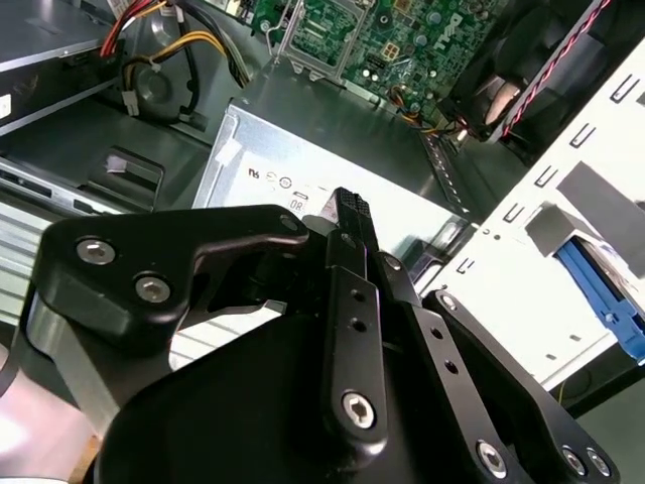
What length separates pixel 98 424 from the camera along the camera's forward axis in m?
0.07

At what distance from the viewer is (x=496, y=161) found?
245mm

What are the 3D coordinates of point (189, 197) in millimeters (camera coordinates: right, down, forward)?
(-93, -31, 282)

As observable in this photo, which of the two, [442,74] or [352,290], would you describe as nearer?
[352,290]

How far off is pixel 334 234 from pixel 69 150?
0.741 ft

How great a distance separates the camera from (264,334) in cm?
8.2

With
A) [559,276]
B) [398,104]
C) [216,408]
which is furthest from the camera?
[559,276]

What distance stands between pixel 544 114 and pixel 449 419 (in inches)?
6.55

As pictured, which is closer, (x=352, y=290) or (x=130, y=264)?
(x=130, y=264)

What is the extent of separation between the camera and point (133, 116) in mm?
338

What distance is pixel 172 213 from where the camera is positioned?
0.10 metres

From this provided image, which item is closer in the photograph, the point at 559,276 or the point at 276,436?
the point at 276,436

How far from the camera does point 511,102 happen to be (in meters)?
0.21

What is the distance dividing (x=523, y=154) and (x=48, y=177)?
24.4 cm

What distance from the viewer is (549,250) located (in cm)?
36.1

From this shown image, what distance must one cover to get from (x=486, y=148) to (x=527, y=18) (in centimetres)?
8.0

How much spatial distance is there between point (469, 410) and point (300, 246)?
60 mm

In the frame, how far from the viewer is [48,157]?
9.59 inches

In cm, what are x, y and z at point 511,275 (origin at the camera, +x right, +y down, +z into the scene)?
(20.8, 3.9, 43.3)

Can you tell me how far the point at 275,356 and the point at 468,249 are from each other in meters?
0.16

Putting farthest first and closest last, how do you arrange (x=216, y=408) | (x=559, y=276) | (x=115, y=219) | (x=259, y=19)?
(x=559, y=276), (x=259, y=19), (x=115, y=219), (x=216, y=408)

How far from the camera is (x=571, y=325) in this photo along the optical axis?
1.537ft

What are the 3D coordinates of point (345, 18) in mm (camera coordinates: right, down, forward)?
(17, -159, 284)
